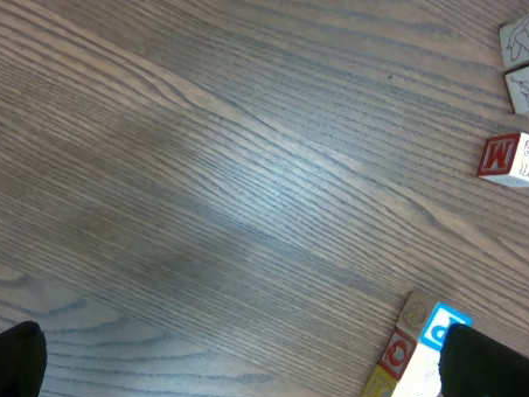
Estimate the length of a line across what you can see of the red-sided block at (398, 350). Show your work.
Physical size ≈ 2.9 cm
Opposite edges: (388, 372), (407, 335)
Size in the image = √((407 − 388)² + (372 − 335)²) = 42 px
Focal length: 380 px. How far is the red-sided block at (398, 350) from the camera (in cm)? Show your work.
Depth = focal length × physical size / size in the image = 380 × 2.9 / 42 = 26.2 cm
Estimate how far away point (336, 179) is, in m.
0.27
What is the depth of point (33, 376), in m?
0.08
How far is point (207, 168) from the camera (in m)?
0.26
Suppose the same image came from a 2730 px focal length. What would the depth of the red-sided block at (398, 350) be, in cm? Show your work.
Depth = focal length × physical size / size in the image = 2730 × 2.9 / 42 = 188.5 cm
